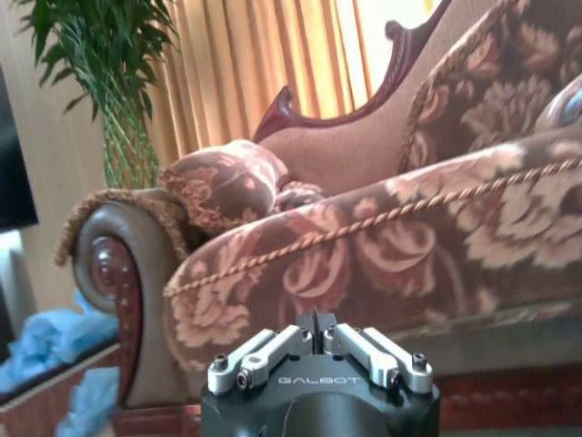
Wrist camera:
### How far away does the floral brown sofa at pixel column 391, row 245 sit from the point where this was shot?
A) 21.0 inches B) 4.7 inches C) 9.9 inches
A

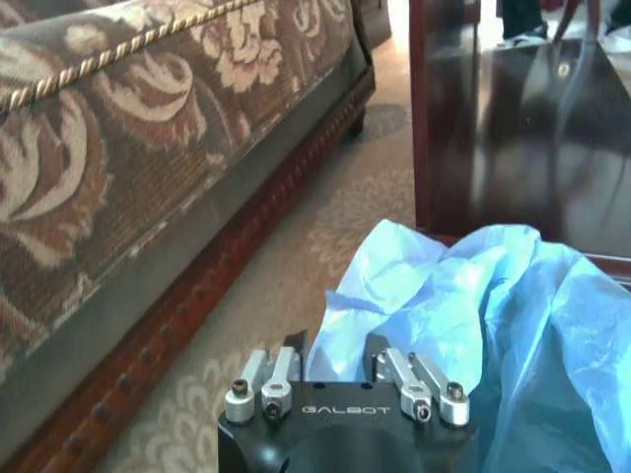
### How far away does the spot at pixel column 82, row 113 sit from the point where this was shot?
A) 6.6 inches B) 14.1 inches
B

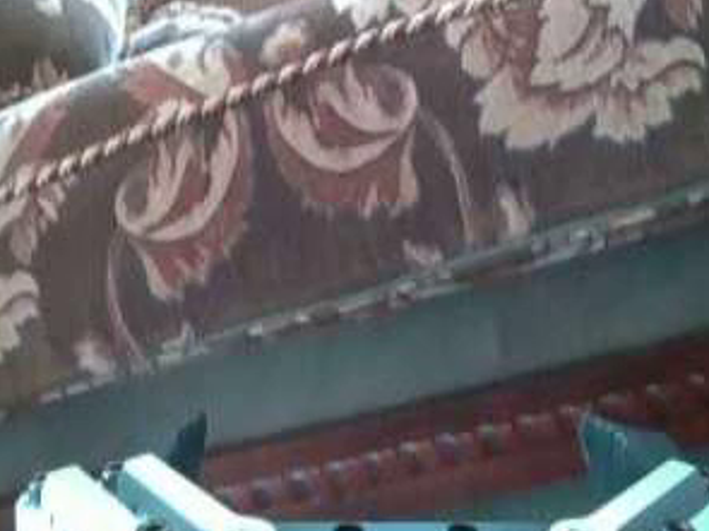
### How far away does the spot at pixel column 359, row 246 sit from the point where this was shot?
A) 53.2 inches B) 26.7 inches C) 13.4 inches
B

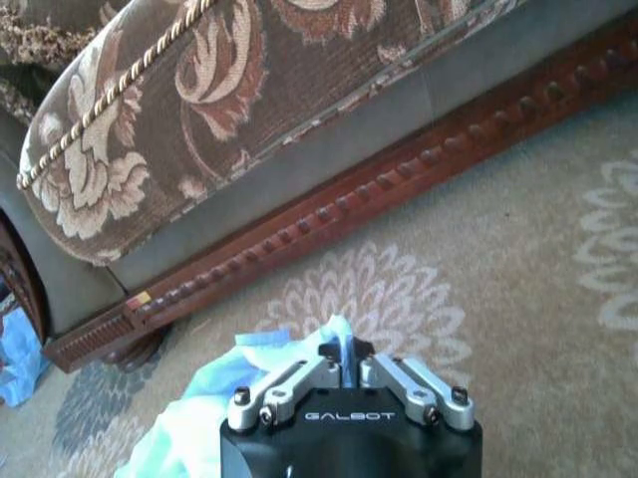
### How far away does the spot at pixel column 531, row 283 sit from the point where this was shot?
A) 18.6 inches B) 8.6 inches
A

